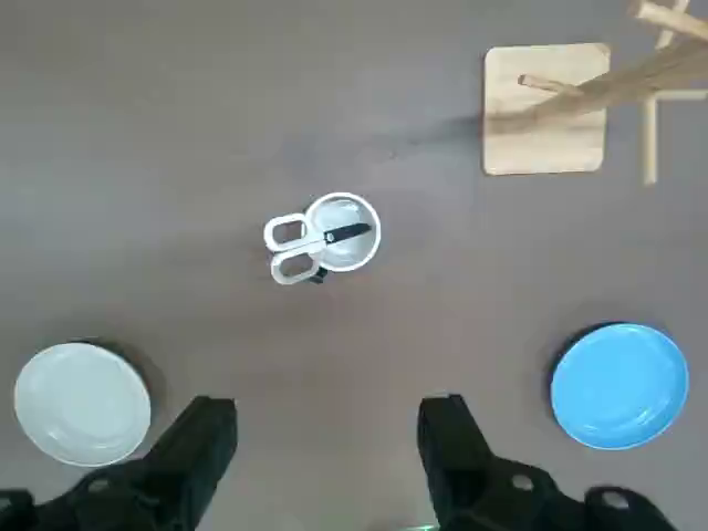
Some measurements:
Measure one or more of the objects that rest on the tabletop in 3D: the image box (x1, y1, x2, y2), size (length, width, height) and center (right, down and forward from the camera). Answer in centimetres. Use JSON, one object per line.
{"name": "white cup", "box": [263, 192, 381, 285], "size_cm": [14.5, 9.5, 8.6], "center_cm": [-3.8, -4.0, 56.3]}

